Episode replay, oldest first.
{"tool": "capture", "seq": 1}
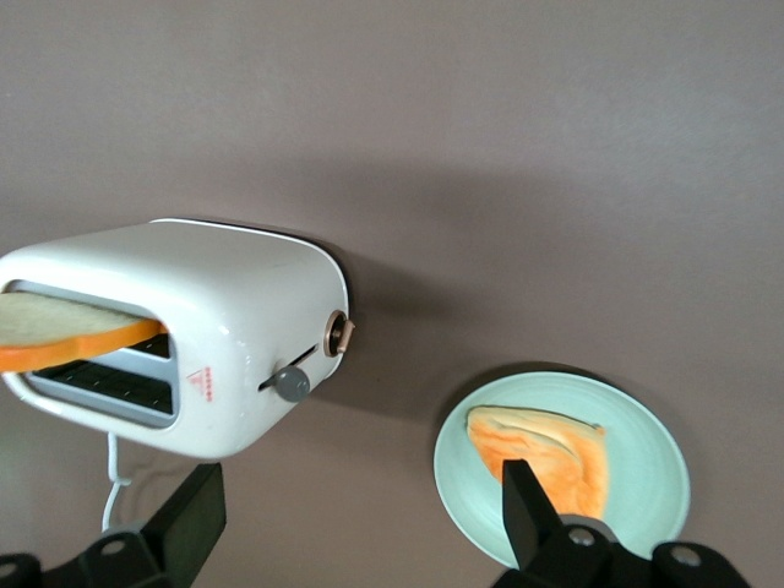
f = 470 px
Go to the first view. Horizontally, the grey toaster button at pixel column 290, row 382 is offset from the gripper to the left.
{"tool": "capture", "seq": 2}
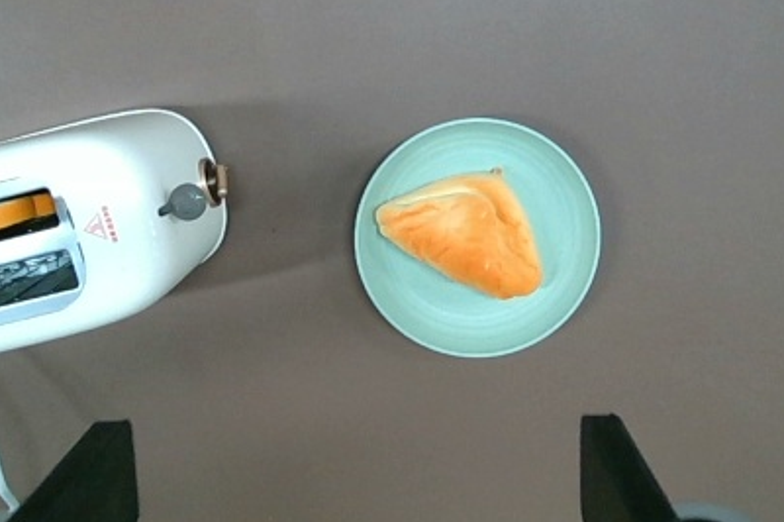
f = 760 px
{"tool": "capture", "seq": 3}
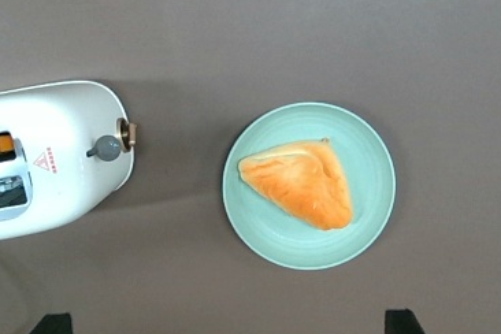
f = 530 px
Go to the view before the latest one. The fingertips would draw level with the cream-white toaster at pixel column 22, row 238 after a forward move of 32.4 cm.
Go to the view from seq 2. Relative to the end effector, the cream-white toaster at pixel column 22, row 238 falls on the left.
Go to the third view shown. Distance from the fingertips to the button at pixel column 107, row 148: 35.4 cm.
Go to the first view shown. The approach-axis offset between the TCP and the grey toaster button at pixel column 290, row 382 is 13.4 cm.
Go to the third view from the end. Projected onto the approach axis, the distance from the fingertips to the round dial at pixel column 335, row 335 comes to 23.3 cm.
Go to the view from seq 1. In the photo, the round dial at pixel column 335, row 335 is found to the left of the gripper.
